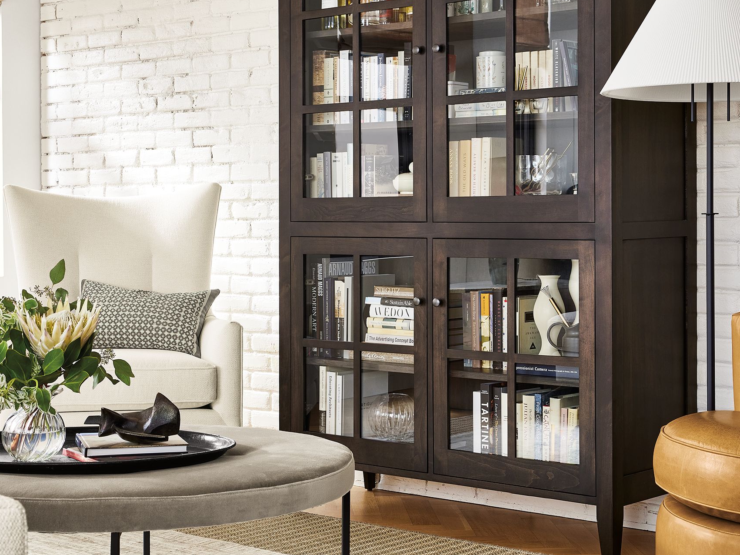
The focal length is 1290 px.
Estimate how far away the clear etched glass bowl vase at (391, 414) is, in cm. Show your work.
Edge pixels: (362, 417), (413, 417)
Real size ≈ 16.1 cm
Apparent size = 413 - 362 = 51 px
Depth = focal length × real size / apparent size = 1290 × 16.1 / 51 = 407.2 cm
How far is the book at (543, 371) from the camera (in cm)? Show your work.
Edge pixels: (515, 369), (579, 373)
Real size ≈ 18.0 cm
Apparent size = √((579 - 515)² + (373 - 369)²) = 64 px
Depth = focal length × real size / apparent size = 1290 × 18.0 / 64 = 362.8 cm
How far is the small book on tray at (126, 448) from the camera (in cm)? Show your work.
Edge pixels: (78, 445), (187, 445)
Real size ≈ 22.5 cm
Apparent size = 187 - 78 = 109 px
Depth = focal length × real size / apparent size = 1290 × 22.5 / 109 = 266.3 cm
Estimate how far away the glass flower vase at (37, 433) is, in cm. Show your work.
Edge pixels: (1, 433), (65, 433)
Real size ≈ 12.6 cm
Apparent size = 65 - 1 = 64 px
Depth = focal length × real size / apparent size = 1290 × 12.6 / 64 = 254.0 cm
